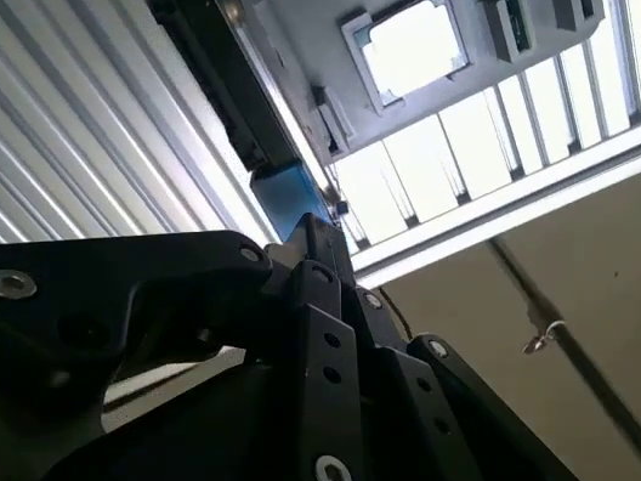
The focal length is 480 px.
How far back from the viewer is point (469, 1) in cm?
27.2

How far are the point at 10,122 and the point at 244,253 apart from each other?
0.919 feet

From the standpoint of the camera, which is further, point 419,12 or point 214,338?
point 419,12

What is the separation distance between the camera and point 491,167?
0.335 m

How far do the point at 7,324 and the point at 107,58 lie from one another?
0.271m

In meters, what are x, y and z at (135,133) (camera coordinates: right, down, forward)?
(-0.121, -0.070, 0.312)

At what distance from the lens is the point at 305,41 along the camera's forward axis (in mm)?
281

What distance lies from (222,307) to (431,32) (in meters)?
0.229

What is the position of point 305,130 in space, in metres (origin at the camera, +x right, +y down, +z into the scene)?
(-0.005, -0.039, 0.171)

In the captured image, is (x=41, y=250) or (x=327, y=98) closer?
(x=41, y=250)

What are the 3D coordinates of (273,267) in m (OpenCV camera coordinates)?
(-0.011, 0.007, 0.117)

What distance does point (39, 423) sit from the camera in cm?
6.4

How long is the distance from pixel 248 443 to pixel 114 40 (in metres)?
0.284

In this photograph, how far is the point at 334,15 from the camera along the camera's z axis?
27.4cm

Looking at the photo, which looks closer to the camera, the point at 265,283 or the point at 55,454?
the point at 55,454

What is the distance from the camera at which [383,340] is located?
0.107 metres

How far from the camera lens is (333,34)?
278 millimetres

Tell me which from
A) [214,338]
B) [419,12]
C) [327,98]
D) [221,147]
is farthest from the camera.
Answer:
[221,147]

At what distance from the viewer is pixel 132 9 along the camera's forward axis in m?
0.276

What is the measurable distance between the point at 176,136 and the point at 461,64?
0.182 meters

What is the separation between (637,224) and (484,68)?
3.409 feet

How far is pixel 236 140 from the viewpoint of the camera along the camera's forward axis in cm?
16.2

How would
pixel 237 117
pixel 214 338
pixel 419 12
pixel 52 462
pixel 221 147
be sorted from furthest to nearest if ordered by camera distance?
1. pixel 221 147
2. pixel 419 12
3. pixel 237 117
4. pixel 214 338
5. pixel 52 462
